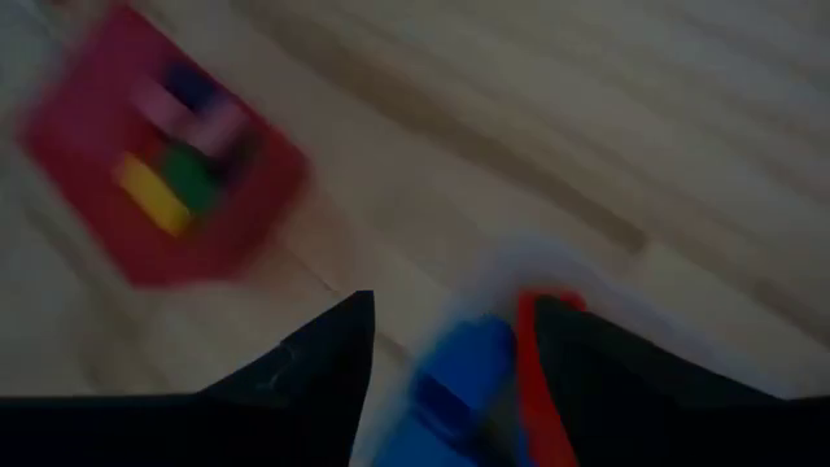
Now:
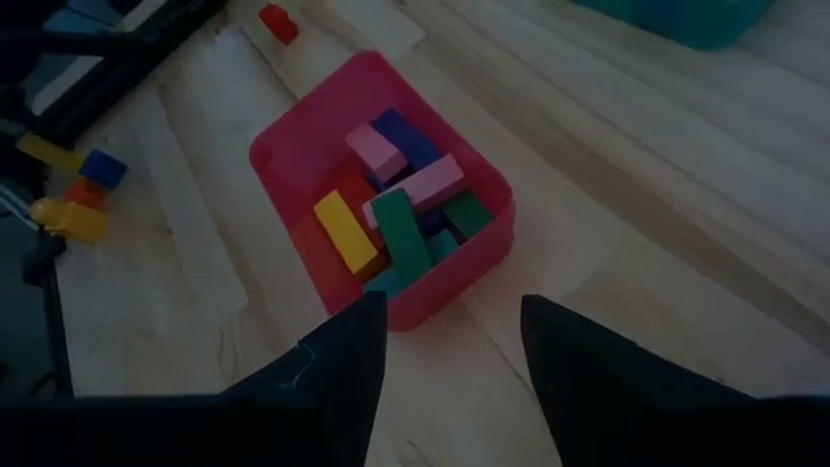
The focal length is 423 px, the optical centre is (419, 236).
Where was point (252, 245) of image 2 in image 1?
[73, 230]
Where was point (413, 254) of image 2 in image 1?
[209, 204]
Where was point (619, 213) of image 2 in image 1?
[398, 122]
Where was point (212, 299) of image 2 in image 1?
[45, 294]
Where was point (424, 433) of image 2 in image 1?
hidden
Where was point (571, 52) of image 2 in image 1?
out of view
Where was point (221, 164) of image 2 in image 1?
[19, 151]
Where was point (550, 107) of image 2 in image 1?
[329, 26]
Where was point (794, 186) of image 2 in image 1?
[534, 66]
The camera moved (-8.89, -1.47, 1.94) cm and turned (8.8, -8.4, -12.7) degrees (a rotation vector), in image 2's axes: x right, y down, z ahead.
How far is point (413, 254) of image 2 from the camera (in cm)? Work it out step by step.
In image 1: (209, 204)
Lens distortion: small
With the camera's turn undone = (209, 204) rotated by (-8.8, 8.4, 12.7) degrees = (287, 233)
Parallax in x = 287 - 413 = -126 px
Pixels from centre = 287 - 419 = -132 px
Depth = (focal length * move right - pixels from centre * move ahead) / parallax = (423 * (-8.89) - (-132) * 1.94) / (-126) = (-3760.47 - (-256.08)) / (-126) = -3504.39 / (-126) = 27.8 cm
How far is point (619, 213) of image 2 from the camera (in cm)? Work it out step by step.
In image 1: (398, 122)
Lens distortion: small
With the camera's turn undone = (398, 122) rotated by (-8.8, 8.4, 12.7) degrees = (477, 193)
Parallax in x = 477 - 619 = -142 px
Pixels from centre = 477 - 419 = 58 px
Depth = (focal length * move right - pixels from centre * move ahead) / parallax = (423 * (-8.89) - 58 * 1.94) / (-142) = (-3760.47 - 112.52) / (-142) = -3872.99 / (-142) = 27.3 cm
